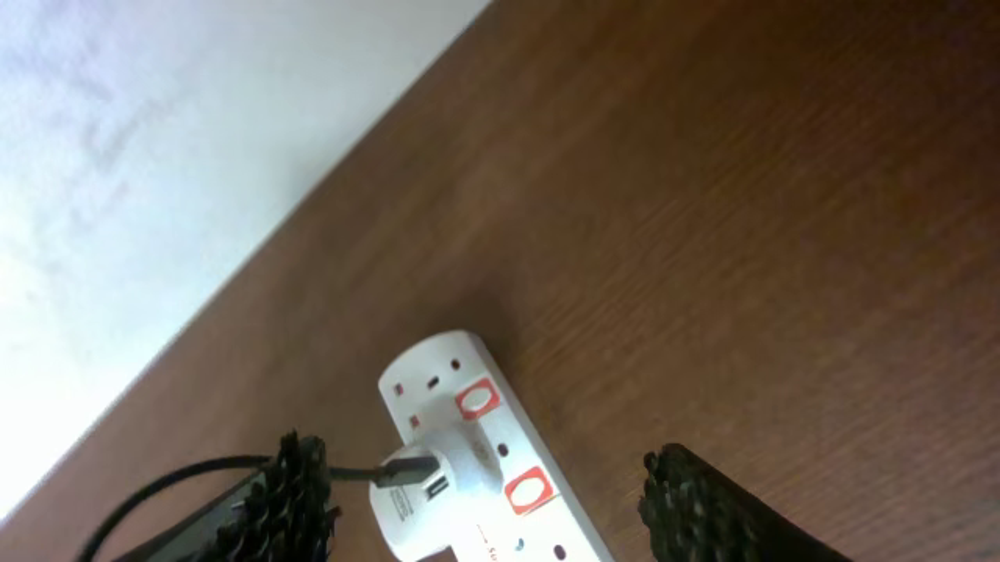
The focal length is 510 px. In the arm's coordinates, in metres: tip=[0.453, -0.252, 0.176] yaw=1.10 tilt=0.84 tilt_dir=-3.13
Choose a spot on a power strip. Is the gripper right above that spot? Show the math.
Power strip: at (494, 509)
Going straight down, the gripper lands at: (667, 446)
Offset right in the picture ≈ -0.082 m
Offset up in the picture ≈ -0.031 m
Picture right, in the arm's axes = (cos(yaw), sin(yaw)) = (cos(1.10), sin(1.10)) = (0.454, 0.891)
Picture up, in the arm's axes = (-sin(yaw), cos(yaw)) = (-0.891, 0.454)
Move = offset right × picture right + offset up × picture up = -0.082 × (0.454, 0.891) + (-0.031) × (-0.891, 0.454) = (-0.010, -0.087) m
Goal = tip + move = (0.453, -0.252) + (-0.010, -0.087) = (0.443, -0.339) m
Length of the move = √((-0.010)² + (-0.087)²) = 0.088 m
Lined up (within 0.02 m)? 0.088 ≥ 0.02, so no
